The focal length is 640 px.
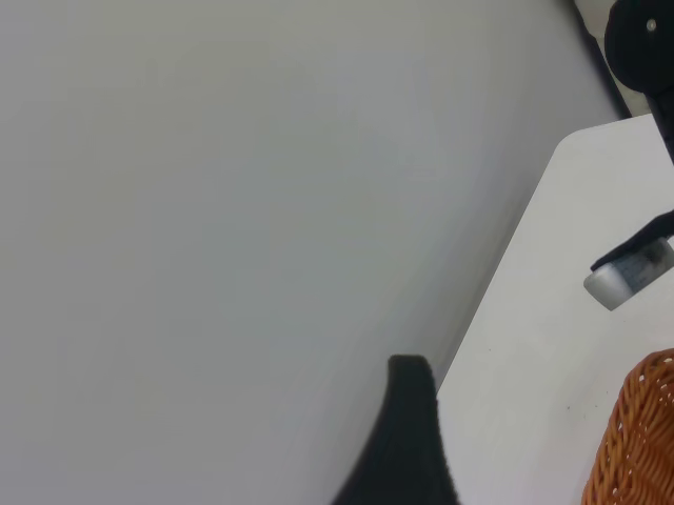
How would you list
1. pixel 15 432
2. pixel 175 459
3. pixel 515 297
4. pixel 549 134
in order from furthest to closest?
pixel 549 134 > pixel 515 297 > pixel 175 459 > pixel 15 432

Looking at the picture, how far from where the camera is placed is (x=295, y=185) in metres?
0.691

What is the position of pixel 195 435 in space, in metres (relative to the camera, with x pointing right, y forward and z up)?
(-0.139, 0.608, -0.164)

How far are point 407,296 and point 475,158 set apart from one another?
0.795 feet

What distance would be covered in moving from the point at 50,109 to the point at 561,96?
838mm

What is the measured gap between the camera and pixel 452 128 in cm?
88.0

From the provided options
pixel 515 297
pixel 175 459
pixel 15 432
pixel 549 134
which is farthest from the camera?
pixel 549 134

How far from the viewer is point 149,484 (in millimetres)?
575

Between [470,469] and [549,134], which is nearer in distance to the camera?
[470,469]

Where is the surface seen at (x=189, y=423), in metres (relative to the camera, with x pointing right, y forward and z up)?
(-0.144, 0.603, -0.152)

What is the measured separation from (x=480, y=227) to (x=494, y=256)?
0.167 ft

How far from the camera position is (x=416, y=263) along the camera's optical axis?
0.825 metres

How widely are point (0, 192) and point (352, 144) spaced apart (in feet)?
1.245

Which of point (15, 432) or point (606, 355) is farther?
point (606, 355)

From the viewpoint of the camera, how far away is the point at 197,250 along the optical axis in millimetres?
610

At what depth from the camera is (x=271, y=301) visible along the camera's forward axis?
0.668 metres

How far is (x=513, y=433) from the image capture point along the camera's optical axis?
68.2 centimetres

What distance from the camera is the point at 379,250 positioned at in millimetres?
780

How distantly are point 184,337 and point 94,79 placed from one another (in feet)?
0.784

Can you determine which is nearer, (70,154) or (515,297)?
(70,154)

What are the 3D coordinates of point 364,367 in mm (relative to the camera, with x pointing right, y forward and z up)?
(24, 760, -127)

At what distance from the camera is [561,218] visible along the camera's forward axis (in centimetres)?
86.4

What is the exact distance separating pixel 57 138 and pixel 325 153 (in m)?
0.288
